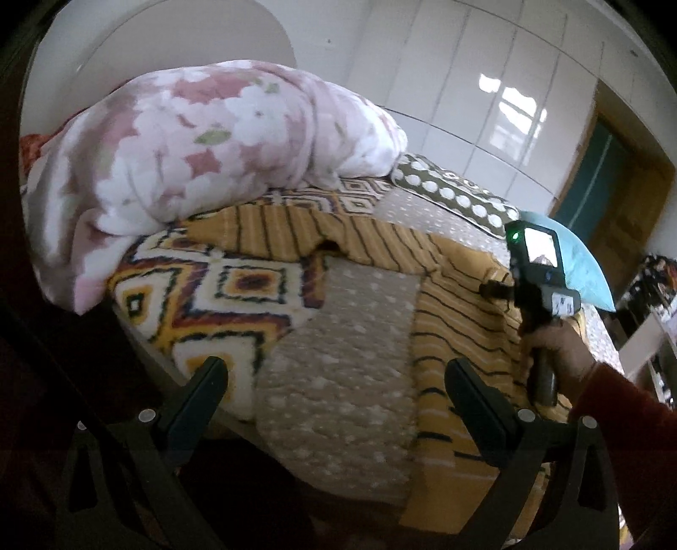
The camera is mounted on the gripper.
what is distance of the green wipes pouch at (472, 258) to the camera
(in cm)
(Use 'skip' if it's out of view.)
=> skip
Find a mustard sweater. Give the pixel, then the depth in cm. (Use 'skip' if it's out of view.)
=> (461, 322), 32.4cm
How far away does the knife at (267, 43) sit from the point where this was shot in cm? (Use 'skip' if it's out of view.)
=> skip
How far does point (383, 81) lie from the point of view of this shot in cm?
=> 170.2cm
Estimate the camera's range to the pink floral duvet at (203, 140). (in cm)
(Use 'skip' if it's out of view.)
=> 28.6cm
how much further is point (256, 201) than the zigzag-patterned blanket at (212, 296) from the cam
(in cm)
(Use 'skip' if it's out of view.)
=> 20.2cm
